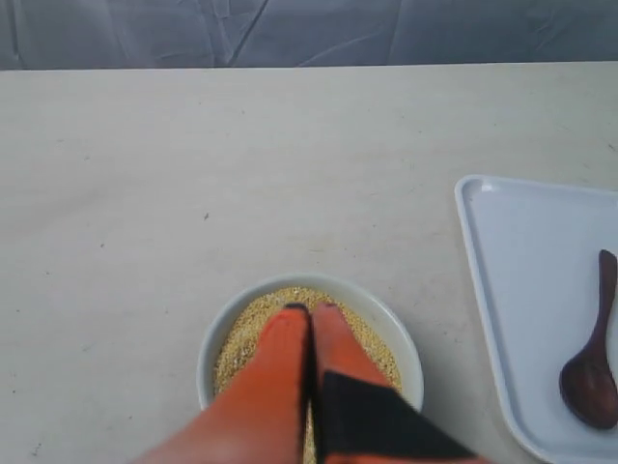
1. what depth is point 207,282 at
364 millimeters
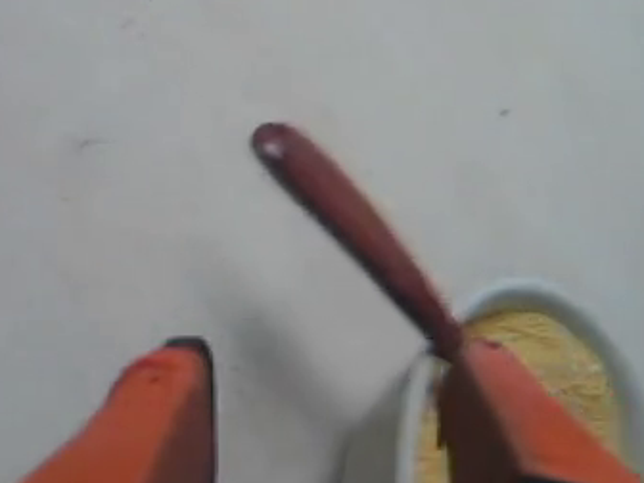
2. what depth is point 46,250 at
242 millimeters
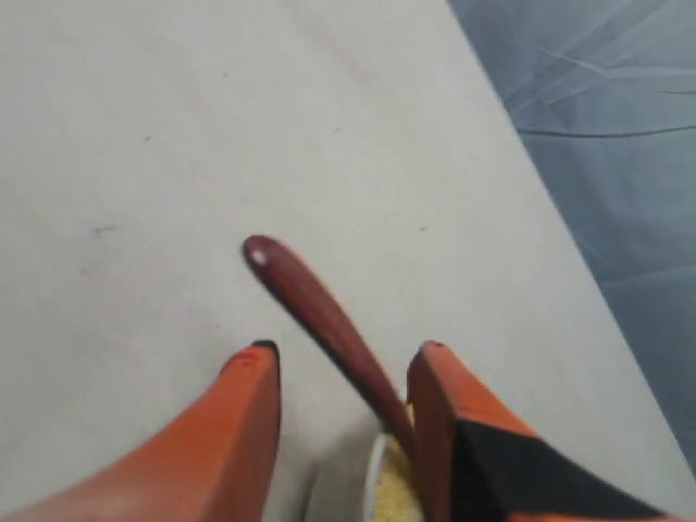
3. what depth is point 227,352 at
200 millimeters
